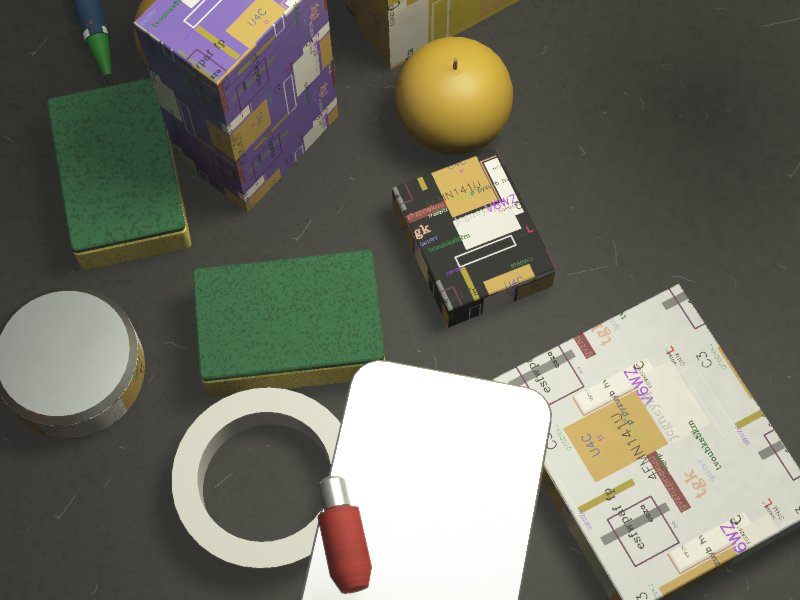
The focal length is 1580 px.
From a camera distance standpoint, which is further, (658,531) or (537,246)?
(537,246)

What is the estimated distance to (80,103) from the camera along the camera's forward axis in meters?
0.974

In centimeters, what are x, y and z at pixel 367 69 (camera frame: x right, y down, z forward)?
(-2.1, -14.9, 101.8)

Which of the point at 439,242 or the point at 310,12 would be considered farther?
the point at 439,242

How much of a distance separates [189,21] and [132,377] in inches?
8.19

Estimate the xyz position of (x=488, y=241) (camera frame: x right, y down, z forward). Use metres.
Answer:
(0.053, -0.035, 0.939)

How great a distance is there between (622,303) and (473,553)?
0.367 m

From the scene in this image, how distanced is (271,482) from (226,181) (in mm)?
186

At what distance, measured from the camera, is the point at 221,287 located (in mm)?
924

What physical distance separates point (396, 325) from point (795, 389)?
0.239 m

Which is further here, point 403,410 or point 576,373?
point 576,373

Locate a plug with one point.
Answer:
(343,537)

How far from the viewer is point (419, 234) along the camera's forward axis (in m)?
0.941

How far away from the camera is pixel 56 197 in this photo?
986 mm

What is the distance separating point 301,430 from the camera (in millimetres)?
923

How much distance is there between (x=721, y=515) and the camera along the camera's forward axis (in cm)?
87.4

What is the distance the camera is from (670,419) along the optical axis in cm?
89.5

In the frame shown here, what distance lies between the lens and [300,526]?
0.906m
